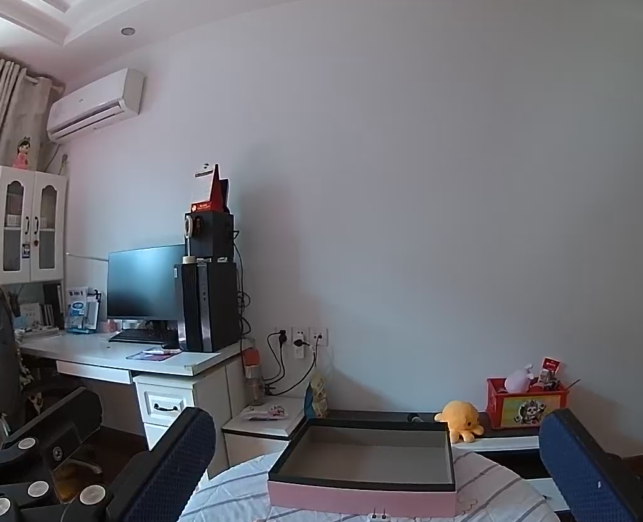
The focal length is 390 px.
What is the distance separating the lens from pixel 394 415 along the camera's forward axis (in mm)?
1608

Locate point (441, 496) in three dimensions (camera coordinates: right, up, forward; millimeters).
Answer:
(161, -328, 451)

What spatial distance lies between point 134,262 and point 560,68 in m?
2.395

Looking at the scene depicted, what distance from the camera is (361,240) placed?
173.7 centimetres

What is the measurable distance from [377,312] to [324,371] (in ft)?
1.226

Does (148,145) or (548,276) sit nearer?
(548,276)

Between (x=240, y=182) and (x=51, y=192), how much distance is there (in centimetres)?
147.0

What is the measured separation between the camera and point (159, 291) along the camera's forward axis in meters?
1.812

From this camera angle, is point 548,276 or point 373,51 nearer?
point 548,276

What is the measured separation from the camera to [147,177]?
2066 mm

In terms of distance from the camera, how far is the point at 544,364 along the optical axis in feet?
4.894

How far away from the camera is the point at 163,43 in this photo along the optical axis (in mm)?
2124

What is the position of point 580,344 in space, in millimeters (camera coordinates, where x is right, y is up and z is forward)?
(1185, -362, 1465)

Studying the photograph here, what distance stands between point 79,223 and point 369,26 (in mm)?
2117

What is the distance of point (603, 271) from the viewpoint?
57.25 inches

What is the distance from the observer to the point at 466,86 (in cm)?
165.1

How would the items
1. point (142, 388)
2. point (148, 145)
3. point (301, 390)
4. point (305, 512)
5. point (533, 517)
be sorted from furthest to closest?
1. point (148, 145)
2. point (301, 390)
3. point (142, 388)
4. point (305, 512)
5. point (533, 517)

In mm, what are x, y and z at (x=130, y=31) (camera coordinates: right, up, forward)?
(-1269, 1493, 1960)

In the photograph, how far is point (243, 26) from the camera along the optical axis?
1.968 meters

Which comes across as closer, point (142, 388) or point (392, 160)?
point (142, 388)

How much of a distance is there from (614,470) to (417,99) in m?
1.879

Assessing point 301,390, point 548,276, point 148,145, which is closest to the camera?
point 548,276

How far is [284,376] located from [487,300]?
39.56 inches
